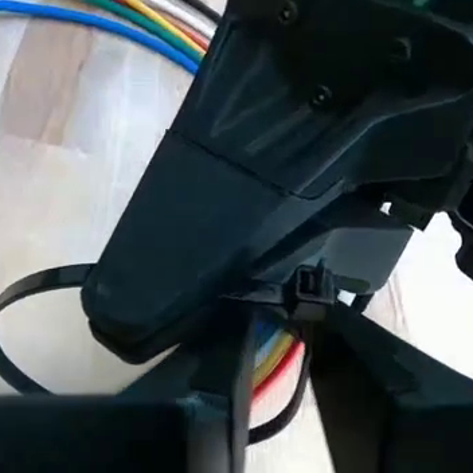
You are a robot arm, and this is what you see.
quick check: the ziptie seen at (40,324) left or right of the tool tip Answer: Left.
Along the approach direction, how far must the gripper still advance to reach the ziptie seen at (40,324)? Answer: 3.5 cm.
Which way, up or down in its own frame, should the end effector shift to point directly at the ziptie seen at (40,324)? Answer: Down.
